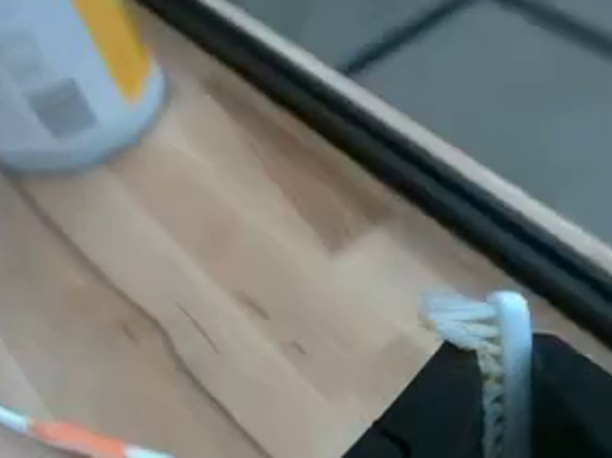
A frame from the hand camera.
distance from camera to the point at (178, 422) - 30.7 centimeters
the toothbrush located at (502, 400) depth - 9.5 centimeters
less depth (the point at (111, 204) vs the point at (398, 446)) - the point at (398, 446)
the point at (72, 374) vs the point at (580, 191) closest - the point at (72, 374)
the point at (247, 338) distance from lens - 32.7 centimeters
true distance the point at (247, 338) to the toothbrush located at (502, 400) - 23.8 centimeters
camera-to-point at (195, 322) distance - 33.9 centimeters
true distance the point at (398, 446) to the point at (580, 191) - 146.1 centimeters
